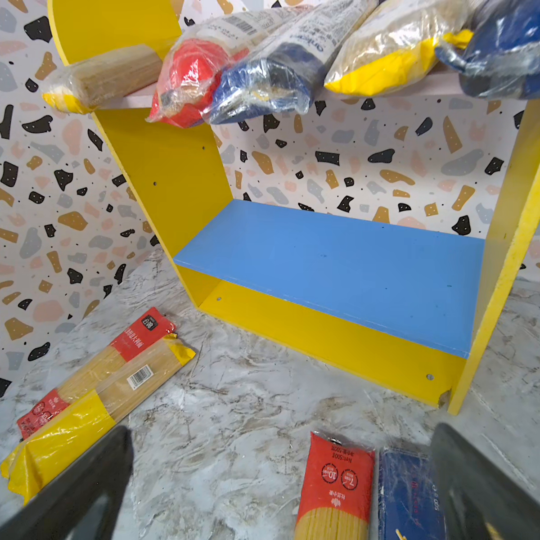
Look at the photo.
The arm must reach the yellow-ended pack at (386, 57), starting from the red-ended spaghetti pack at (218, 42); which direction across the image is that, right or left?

Right.

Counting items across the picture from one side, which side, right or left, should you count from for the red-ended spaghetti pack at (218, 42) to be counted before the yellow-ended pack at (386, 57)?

Left.

